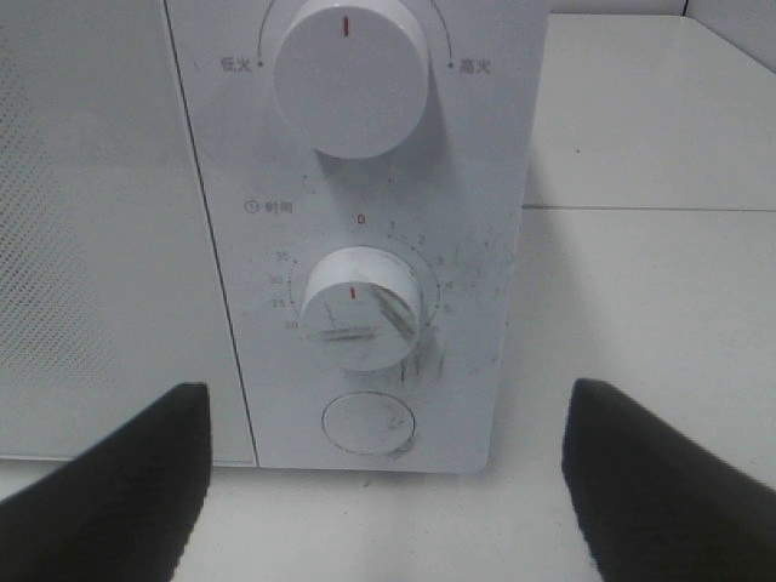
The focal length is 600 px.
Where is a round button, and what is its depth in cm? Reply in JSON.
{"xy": [366, 424], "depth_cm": 23.2}
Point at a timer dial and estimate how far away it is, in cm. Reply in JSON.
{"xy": [360, 309], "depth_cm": 17.8}
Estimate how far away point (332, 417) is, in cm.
23.0
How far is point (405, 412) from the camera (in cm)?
22.8
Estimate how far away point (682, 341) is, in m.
0.341
